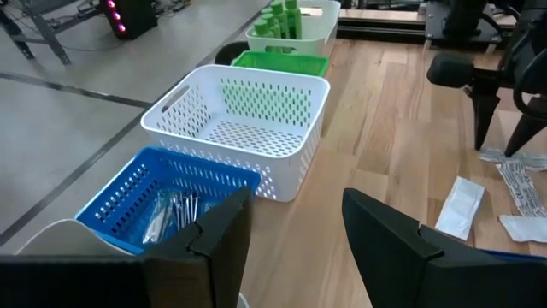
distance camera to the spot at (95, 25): 3442 millimetres
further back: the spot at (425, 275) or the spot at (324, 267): The spot at (324, 267)
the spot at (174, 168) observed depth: 327 millimetres
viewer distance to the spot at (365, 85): 475 millimetres
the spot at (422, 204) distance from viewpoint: 301 millimetres
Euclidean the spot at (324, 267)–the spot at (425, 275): 221 millimetres
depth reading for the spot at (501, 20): 563 millimetres
